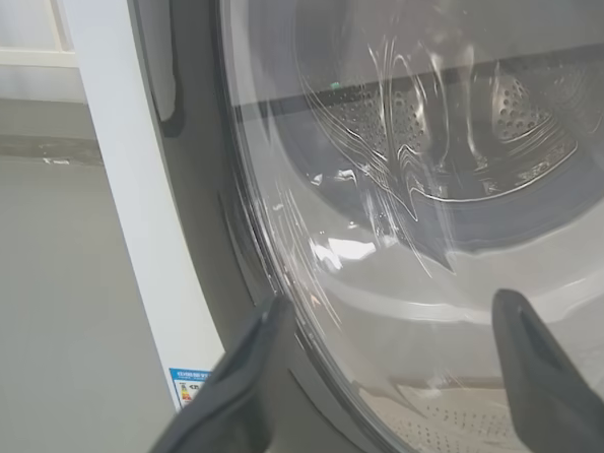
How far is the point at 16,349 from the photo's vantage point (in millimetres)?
772

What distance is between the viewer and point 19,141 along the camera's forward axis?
4.074ft

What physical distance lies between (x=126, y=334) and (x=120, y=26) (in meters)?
0.52

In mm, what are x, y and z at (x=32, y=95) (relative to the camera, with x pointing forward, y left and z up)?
(1355, 645, 319)

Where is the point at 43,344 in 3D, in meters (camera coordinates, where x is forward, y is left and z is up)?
(0.779, 0.353, -0.164)

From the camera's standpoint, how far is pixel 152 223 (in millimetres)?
461

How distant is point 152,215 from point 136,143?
0.07 metres

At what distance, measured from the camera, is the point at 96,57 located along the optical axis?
1.276 feet

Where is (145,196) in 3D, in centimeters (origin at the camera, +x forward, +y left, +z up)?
(44.7, 12.6, 2.5)

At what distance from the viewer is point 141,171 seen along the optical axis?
43.4 centimetres

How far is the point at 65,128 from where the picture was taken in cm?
125.5

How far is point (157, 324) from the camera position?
53.0 cm

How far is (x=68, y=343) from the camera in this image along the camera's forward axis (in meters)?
0.78

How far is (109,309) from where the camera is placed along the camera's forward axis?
0.83 m
